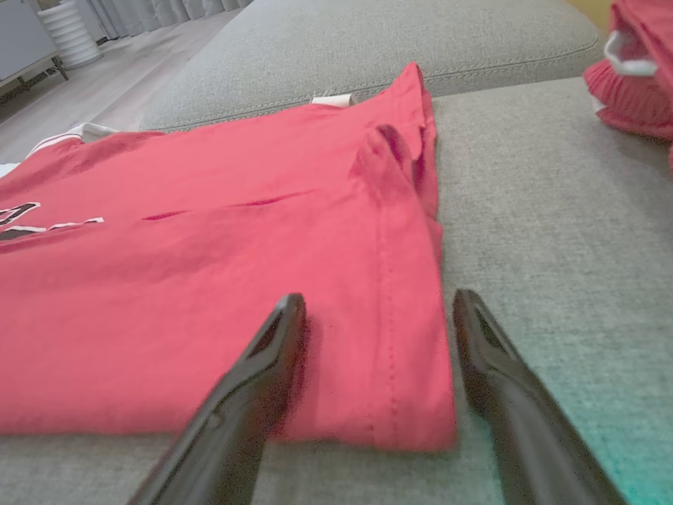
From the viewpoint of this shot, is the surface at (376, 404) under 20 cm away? Yes.
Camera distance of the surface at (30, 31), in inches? Approx. 92.1 in.
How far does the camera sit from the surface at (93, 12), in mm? Approx. 3235 mm.
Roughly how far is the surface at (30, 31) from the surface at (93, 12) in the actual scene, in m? Approx. 1.107 m.
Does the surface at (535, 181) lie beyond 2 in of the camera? Yes.
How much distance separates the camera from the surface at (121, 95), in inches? Approx. 78.0 in.
